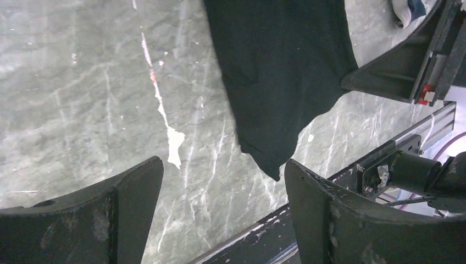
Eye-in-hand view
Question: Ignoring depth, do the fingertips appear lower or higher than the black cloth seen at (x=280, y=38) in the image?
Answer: lower

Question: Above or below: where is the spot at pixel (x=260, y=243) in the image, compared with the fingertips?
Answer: below

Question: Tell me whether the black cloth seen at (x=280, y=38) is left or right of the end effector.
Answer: right

